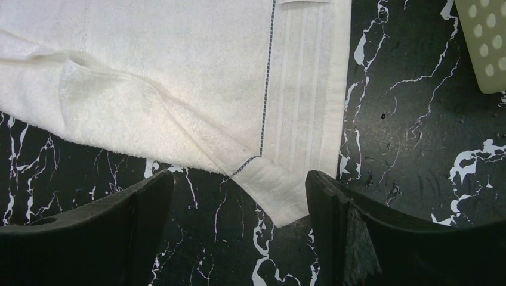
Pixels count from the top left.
Q: Is the white towel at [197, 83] leftwards compared to the claw? Answer yes or no.
A: Yes
Q: Compute the depth of the white towel in camera coordinates. Use inches. Roughly is fine.
A: 10 inches
